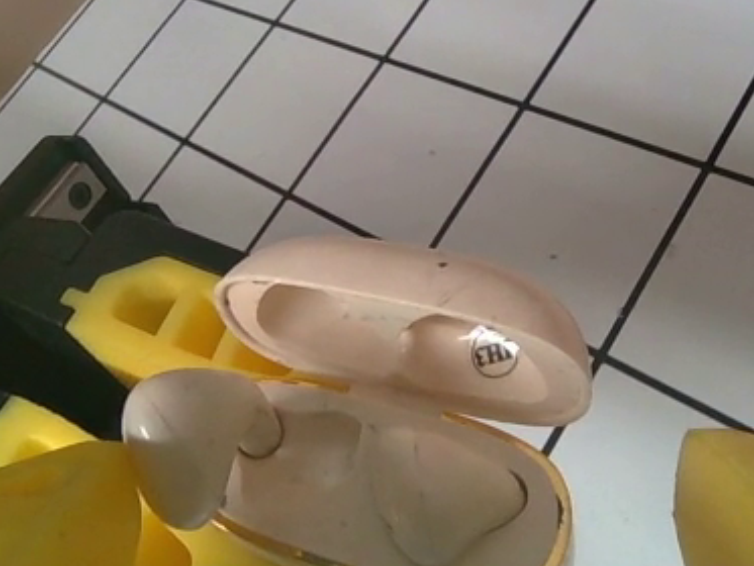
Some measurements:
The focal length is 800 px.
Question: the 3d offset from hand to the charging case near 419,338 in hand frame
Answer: Right: 0.003 m, then up: 0.004 m, then forward: 0.022 m

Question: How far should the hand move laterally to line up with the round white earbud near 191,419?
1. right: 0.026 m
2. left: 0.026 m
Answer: 2.

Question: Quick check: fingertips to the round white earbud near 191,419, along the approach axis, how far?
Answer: 0.006 m

